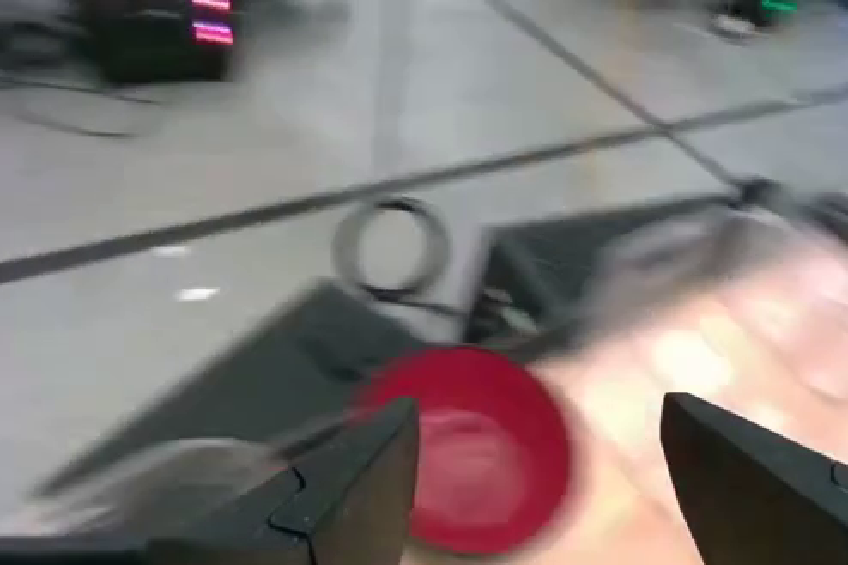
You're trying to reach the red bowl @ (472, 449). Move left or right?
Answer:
left
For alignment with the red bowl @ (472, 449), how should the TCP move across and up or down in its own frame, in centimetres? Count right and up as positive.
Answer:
-1.7, -10.8
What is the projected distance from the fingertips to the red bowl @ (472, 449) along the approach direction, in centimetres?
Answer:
15.1
